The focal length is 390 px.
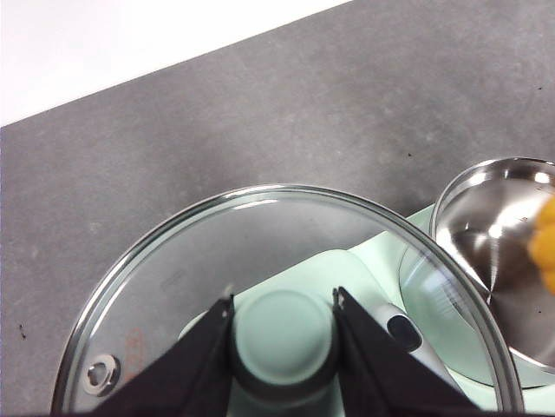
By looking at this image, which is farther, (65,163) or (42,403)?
(65,163)

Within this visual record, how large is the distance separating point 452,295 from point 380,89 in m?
0.424

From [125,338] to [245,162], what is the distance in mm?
336

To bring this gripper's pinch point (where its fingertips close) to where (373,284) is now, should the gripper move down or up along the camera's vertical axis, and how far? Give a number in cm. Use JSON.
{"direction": "down", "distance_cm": 2.7}

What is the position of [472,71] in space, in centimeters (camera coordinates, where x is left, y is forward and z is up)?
(-26.0, 54.8, 18.9)

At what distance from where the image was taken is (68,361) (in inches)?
5.60

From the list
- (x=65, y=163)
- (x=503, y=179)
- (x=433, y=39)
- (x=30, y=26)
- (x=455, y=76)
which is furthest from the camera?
(x=433, y=39)

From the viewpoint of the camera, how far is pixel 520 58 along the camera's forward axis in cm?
56.1

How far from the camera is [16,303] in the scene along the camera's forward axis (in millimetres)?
390

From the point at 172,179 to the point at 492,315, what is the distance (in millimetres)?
386

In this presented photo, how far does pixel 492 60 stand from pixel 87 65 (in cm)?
54.1

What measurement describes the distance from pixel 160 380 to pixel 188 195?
38.9cm

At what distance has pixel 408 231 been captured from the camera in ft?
0.563

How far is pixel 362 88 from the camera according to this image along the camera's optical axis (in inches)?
21.04

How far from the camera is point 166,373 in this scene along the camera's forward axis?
78mm

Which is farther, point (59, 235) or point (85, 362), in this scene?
point (59, 235)

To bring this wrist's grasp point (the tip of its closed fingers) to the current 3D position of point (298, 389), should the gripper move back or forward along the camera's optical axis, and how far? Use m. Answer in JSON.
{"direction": "back", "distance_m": 0.033}

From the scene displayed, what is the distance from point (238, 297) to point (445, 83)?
511 millimetres

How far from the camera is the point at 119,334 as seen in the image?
0.156 metres

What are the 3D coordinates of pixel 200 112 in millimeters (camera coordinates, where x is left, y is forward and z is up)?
(109, 514, 126)

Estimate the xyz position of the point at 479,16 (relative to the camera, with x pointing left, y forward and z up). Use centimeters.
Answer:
(-30.0, 60.8, 29.5)

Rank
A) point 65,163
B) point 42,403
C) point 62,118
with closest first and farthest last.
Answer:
point 42,403, point 65,163, point 62,118

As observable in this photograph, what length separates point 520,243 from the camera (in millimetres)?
315

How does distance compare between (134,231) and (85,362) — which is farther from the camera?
(134,231)

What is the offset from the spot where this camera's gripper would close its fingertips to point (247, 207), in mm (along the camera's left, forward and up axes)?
(18, 57, 30)

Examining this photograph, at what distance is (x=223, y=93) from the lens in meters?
0.532

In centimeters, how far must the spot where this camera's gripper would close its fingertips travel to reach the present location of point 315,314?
2.4
